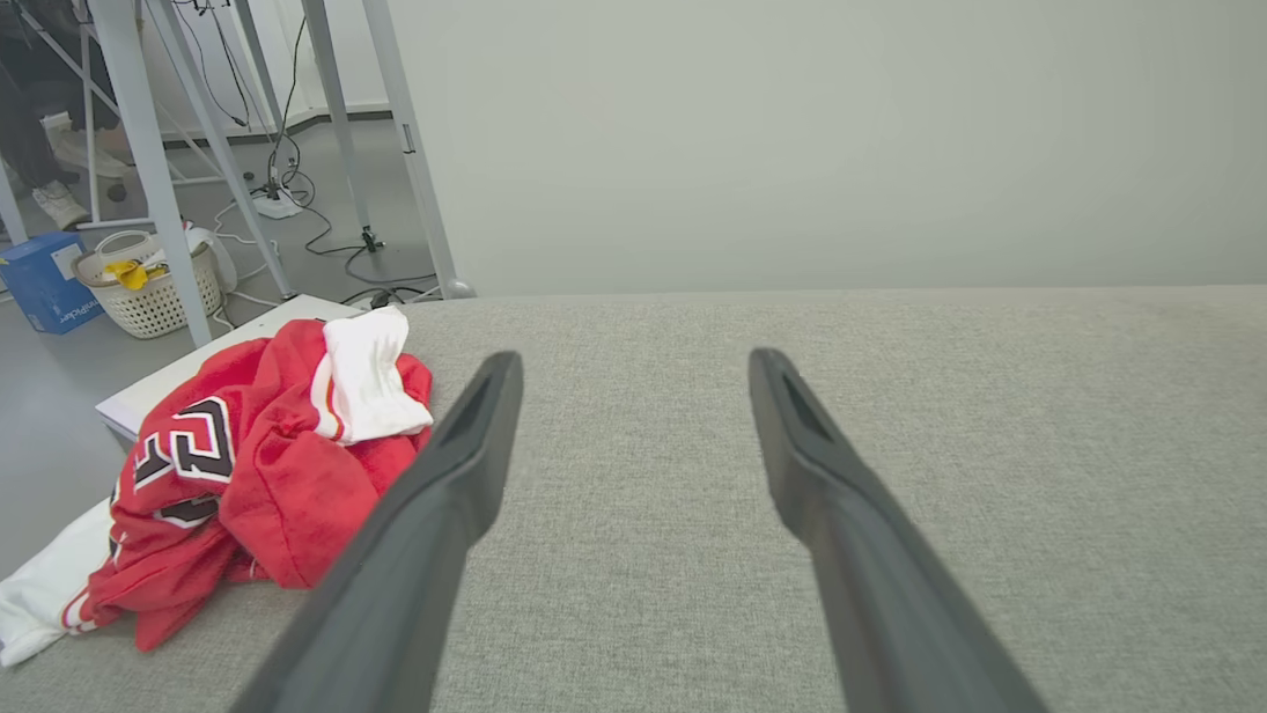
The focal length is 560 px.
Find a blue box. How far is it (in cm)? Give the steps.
Position in the image: (36, 265)
Endpoints: (30, 238), (72, 329)
Size in the image = sqrt((72 - 30)^2 + (329 - 238)^2) = 100 px
Real size: about 19.2 cm
Distance = focal length * real size / size in the image = 560 * 19.2 / 100 = 107.5 cm
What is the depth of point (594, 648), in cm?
20.8
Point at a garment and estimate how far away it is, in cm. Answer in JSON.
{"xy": [282, 439], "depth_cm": 21.6}
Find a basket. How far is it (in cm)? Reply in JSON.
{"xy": [144, 309], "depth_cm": 102.9}
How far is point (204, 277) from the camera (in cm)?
110.3
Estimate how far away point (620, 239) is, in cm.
65.2
